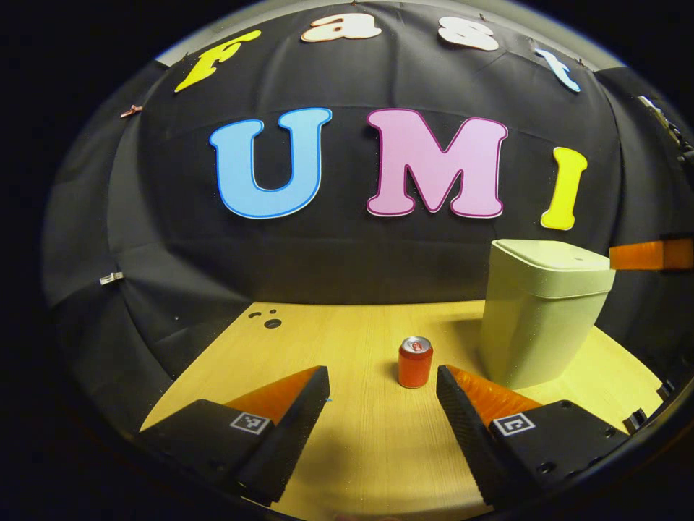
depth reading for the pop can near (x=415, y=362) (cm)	34.9
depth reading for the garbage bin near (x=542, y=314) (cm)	22.3
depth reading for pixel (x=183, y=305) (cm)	66.6
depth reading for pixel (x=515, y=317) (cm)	26.4
